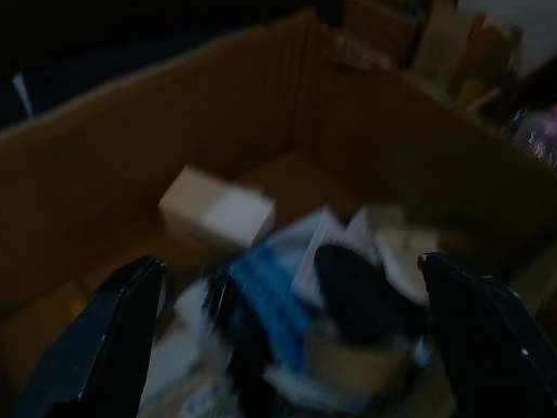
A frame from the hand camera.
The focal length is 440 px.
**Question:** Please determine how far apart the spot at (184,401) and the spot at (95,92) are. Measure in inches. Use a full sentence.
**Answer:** The spot at (184,401) and the spot at (95,92) sit about 9.5 inches from each other.

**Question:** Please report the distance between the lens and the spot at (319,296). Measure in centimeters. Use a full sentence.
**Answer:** In camera coordinates, the spot at (319,296) has a depth of 35.4 centimeters.

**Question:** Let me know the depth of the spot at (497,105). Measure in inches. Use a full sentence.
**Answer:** The camera sees the spot at (497,105) at a depth of 32.0 inches.

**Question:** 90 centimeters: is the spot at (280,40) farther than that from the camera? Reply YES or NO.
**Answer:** NO

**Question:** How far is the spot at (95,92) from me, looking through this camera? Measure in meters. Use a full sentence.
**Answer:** From the viewpoint of this photo, the spot at (95,92) is 0.335 meters away.

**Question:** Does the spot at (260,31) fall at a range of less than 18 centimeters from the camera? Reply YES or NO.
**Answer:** NO

